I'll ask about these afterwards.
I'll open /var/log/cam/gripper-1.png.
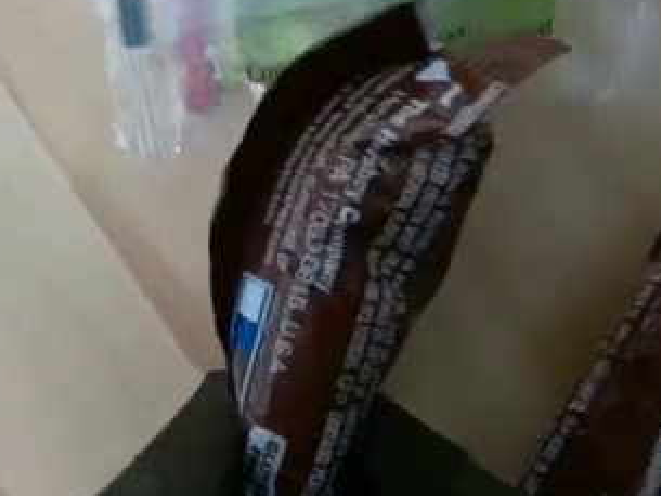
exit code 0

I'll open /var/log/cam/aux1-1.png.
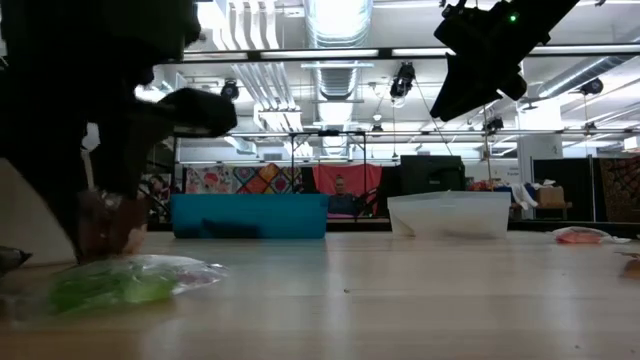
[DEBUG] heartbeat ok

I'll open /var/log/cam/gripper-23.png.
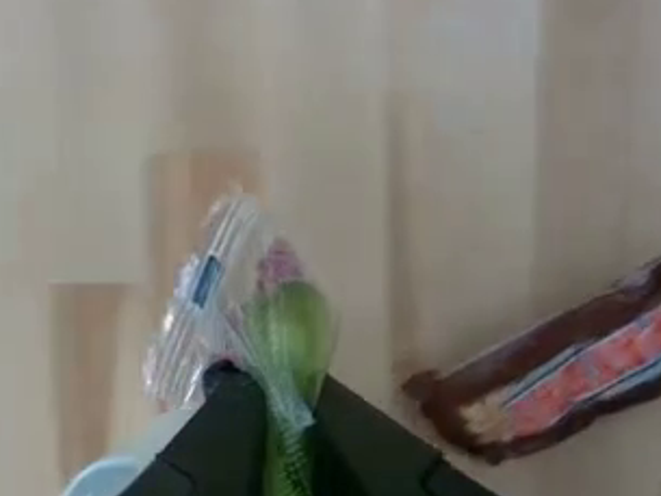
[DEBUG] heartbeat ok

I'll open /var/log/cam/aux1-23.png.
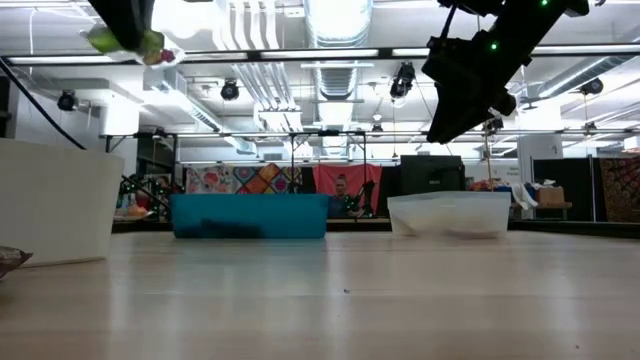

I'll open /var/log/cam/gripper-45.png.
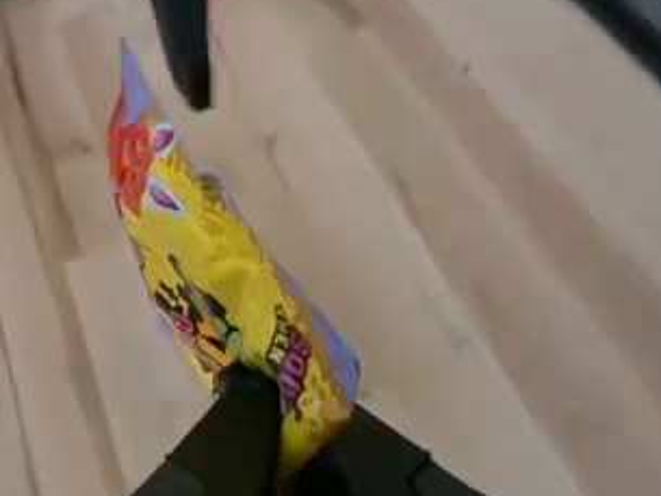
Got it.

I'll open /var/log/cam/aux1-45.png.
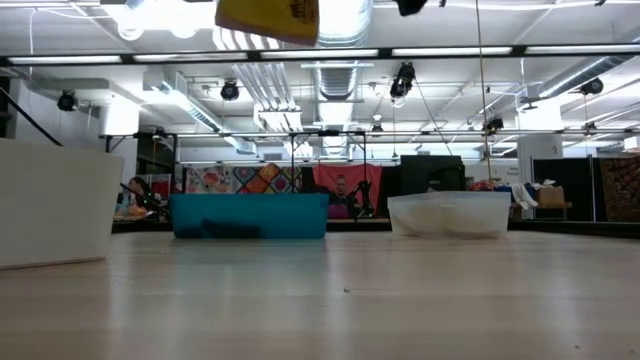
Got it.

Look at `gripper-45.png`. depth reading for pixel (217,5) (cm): 46.1
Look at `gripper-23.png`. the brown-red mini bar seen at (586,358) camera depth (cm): 22.5
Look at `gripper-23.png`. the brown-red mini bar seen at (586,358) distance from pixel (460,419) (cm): 4.2
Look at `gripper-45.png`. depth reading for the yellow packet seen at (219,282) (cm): 9.7
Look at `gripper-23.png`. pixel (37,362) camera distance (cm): 26.3
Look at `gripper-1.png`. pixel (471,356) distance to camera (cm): 11.9
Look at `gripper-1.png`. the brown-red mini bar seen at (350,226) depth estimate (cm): 7.6
